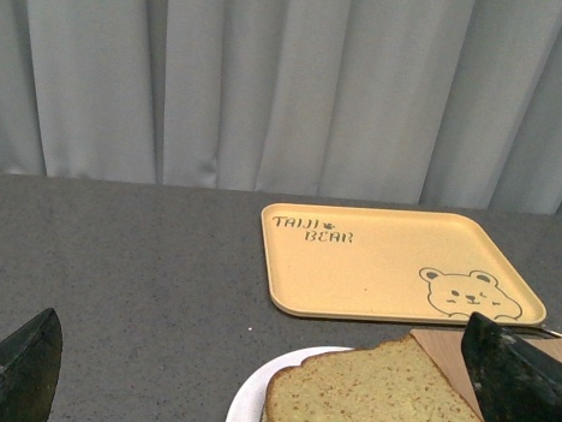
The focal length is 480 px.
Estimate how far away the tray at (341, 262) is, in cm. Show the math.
Physical size ≈ 31.4 cm
Opposite edges: (265, 258), (518, 273)
Size in pixels = √((518 - 265)² + (273 - 258)²) = 253 px
Depth = focal length · physical size / size in pixels = 480 · 31.4 / 253 = 59.6 cm
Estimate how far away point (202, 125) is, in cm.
68.9
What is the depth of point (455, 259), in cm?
62.5
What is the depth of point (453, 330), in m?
0.516
